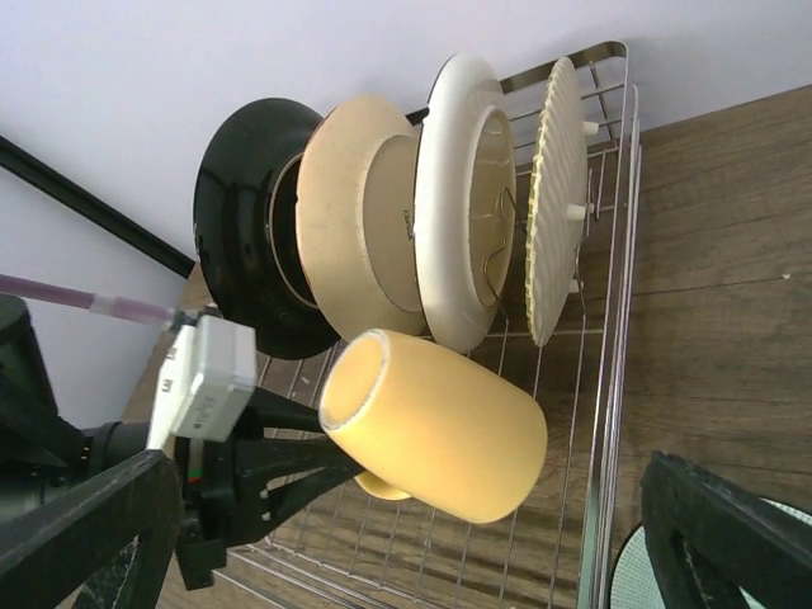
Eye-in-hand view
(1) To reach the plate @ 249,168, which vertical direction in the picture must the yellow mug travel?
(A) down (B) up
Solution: (B)
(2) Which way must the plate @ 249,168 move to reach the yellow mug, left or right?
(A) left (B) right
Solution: (B)
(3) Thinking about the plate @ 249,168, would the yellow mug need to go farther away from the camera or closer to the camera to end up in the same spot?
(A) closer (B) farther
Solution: (B)
